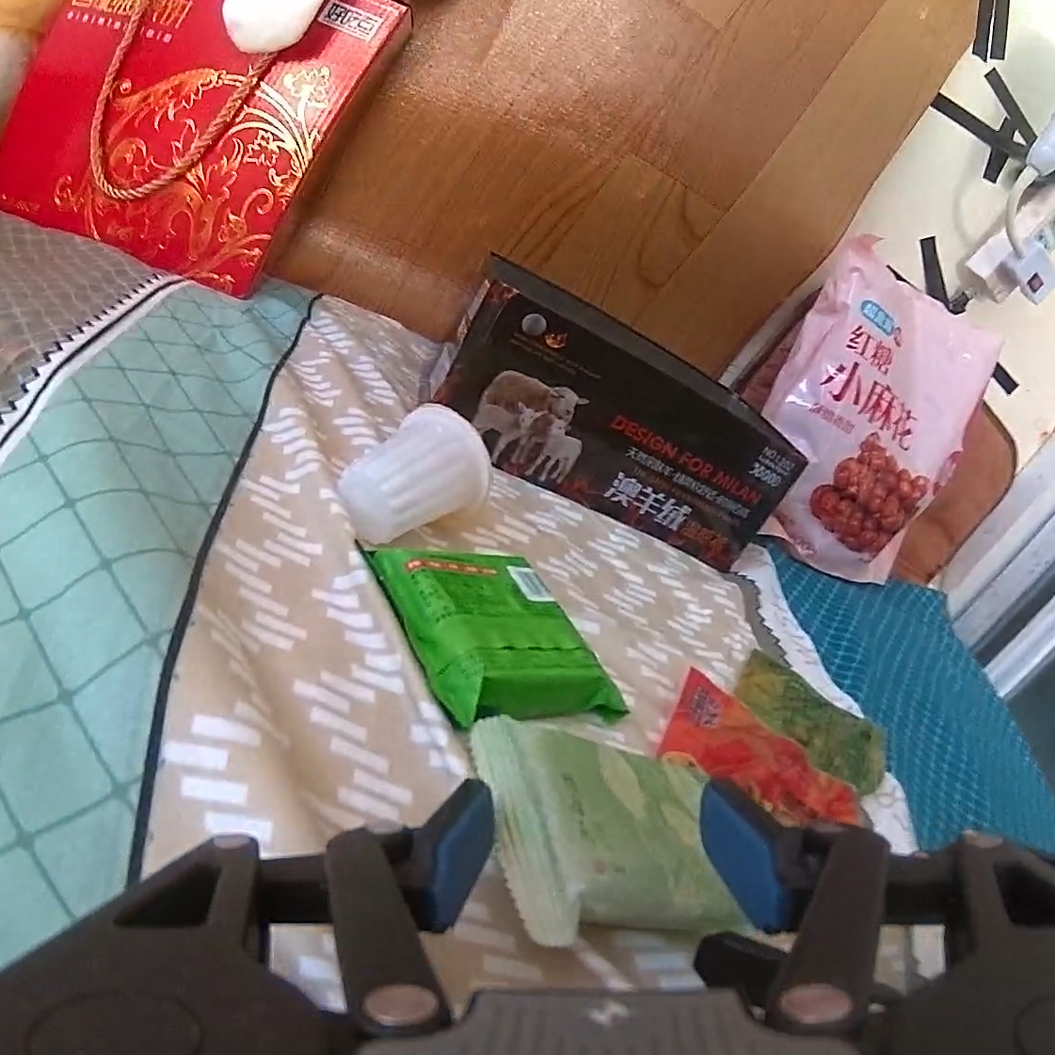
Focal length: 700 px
If something struck the red box located at (211, 229) on its right as seen in the photo, would the red box located at (211, 229) move toward the middle or the edge of the frame?
the edge
If you stood in front of the camera looking at it, would the pink-white snack bag located at (880, 386) be on your right?
no
Turning the picture 90 degrees clockwise into portrait, which half would hold the small orange-red foil snack packet located at (712, 730), the bottom or top?
bottom
Is a right pan the correct fix for the pink-white snack bag located at (880, 386) being off-centre?
yes
